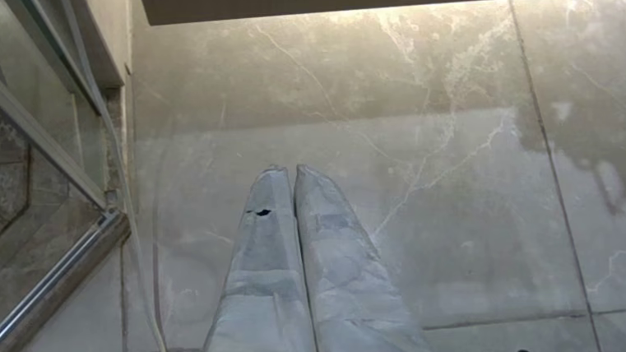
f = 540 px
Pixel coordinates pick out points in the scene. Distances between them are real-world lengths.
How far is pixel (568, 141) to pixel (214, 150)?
47 cm
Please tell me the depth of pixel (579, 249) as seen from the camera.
72 cm
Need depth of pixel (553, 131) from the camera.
77 cm
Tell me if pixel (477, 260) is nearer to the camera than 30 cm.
no
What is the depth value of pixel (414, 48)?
79 cm
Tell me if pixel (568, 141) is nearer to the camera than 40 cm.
no
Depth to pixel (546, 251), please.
72 cm
